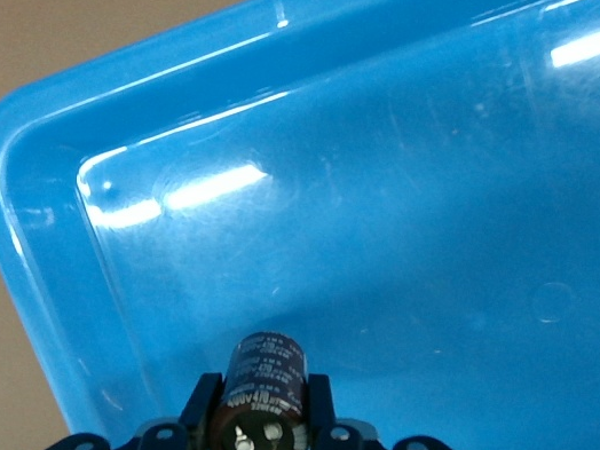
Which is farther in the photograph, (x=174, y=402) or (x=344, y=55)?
(x=174, y=402)

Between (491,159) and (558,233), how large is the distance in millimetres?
38

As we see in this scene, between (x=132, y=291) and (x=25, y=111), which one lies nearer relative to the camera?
(x=25, y=111)

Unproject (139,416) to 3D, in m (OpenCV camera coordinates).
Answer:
(-0.070, 0.083, 0.186)

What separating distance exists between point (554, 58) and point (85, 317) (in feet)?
0.661

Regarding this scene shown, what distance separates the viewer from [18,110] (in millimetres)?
152

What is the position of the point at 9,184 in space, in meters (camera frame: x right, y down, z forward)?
(-0.105, -0.014, 0.157)

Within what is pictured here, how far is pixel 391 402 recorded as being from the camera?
0.184 m

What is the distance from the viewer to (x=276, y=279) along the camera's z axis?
0.592ft

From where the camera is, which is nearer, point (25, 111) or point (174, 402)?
point (25, 111)

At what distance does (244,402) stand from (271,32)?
0.112 meters

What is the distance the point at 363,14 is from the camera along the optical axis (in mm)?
146

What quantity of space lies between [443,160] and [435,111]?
0.018 m

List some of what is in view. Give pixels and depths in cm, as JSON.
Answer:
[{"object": "tray", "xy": [437, 196], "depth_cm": 17.1}, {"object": "capacitor", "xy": [261, 391], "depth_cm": 11.9}]

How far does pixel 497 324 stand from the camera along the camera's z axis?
176 millimetres

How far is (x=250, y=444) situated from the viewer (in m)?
0.117

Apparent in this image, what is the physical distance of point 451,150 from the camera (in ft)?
0.552

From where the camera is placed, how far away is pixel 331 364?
184mm
